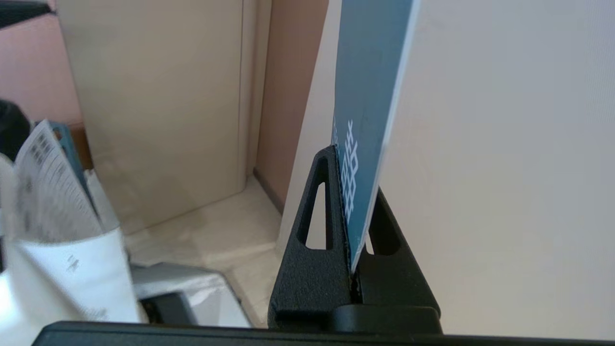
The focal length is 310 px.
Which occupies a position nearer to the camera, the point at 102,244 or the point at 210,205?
the point at 102,244

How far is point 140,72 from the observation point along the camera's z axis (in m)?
0.659

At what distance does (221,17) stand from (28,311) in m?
0.687

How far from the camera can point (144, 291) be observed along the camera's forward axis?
63.9cm

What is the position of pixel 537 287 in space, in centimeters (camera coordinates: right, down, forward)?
(26.1, 12.9, 35.1)

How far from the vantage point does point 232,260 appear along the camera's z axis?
91.0cm

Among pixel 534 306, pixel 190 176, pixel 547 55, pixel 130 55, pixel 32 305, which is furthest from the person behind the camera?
pixel 190 176

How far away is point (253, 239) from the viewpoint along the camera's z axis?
96.2 cm

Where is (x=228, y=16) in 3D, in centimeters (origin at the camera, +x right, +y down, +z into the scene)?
(-17.9, -35.1, 69.0)

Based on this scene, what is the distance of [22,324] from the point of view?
0.128 metres

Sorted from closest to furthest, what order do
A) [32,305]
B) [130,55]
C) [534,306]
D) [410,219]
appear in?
[32,305] → [534,306] → [410,219] → [130,55]

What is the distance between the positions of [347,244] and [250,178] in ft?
3.494

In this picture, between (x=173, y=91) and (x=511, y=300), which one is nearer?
(x=511, y=300)

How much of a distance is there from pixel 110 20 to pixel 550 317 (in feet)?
2.669

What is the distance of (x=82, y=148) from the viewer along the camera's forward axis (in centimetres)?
69.1

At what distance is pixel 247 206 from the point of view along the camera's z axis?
3.422ft

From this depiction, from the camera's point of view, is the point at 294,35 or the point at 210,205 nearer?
the point at 294,35

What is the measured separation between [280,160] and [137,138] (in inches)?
15.73

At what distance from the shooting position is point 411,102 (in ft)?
1.298

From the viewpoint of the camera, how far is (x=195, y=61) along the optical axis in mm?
714

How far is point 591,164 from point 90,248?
375 mm

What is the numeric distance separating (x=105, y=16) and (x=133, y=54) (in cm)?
8.0

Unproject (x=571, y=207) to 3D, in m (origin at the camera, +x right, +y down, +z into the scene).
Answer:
(0.251, 0.032, 0.293)
